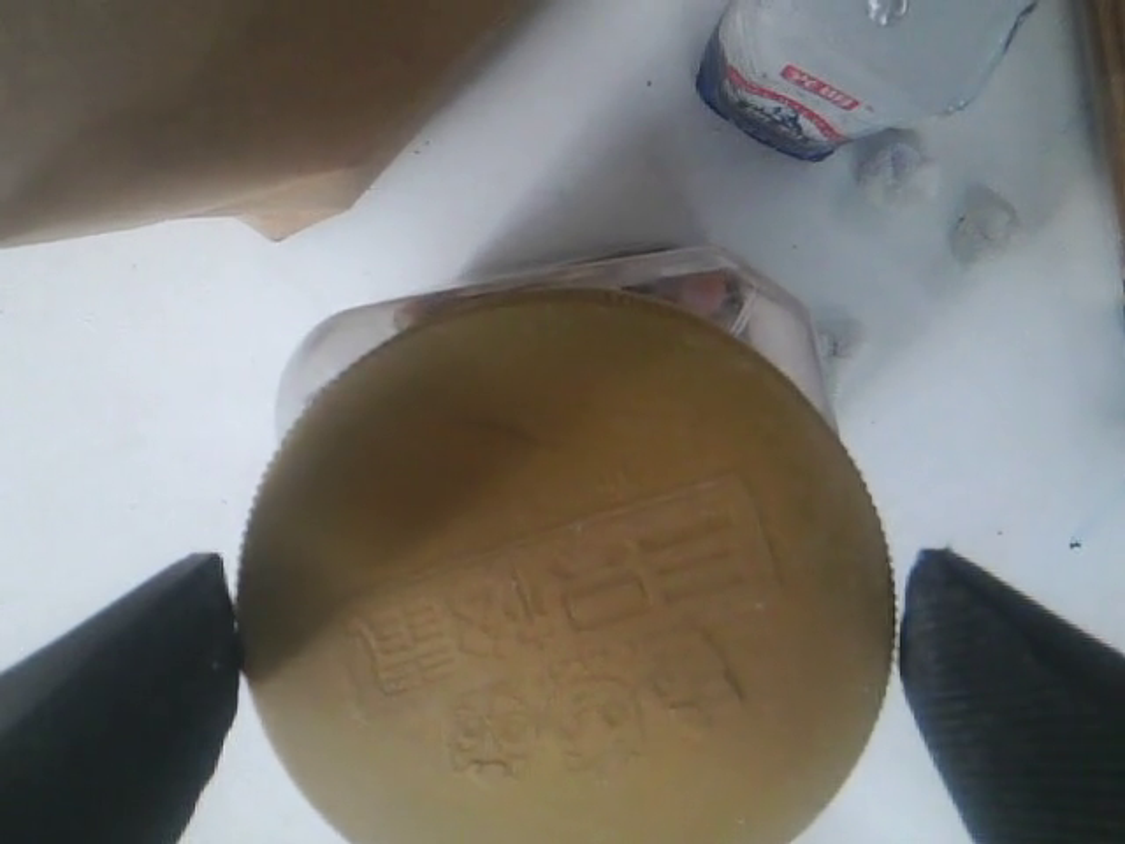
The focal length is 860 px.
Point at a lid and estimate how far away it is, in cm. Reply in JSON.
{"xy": [565, 596], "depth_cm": 11.0}
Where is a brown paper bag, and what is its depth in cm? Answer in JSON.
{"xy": [150, 109], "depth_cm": 13.5}
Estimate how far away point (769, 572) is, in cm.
11.0
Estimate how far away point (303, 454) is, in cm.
10.8
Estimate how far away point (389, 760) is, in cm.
11.3
